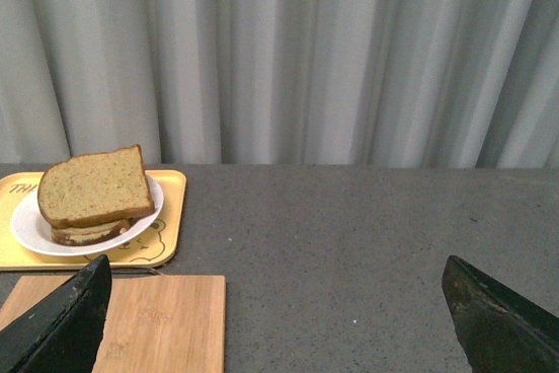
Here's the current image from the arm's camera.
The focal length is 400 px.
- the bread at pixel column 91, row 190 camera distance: 51 cm
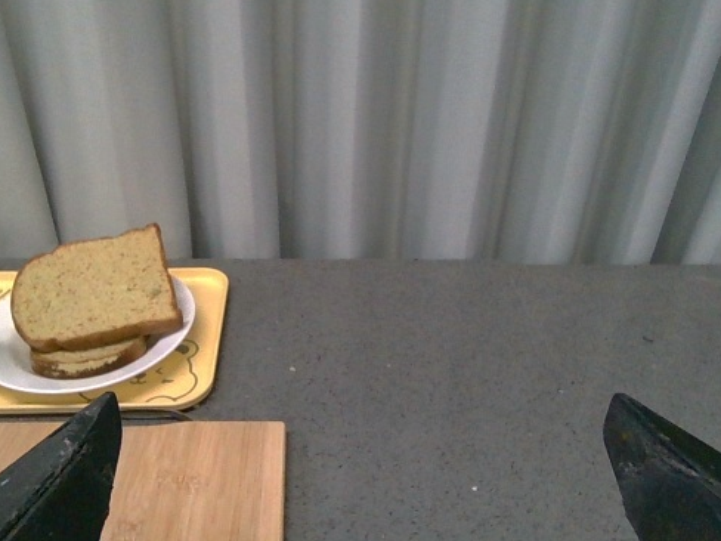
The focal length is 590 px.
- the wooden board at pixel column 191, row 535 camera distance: 38 cm
